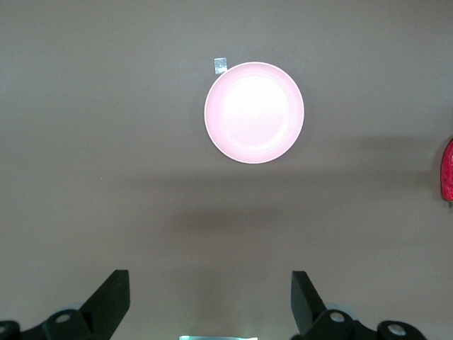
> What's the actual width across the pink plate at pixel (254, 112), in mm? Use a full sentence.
The estimated width of the pink plate at pixel (254, 112) is 199 mm.
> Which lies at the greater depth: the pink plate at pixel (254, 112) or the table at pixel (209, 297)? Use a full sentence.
In terms of distance to the camera, between the pink plate at pixel (254, 112) and the table at pixel (209, 297) the larger belongs to the table.
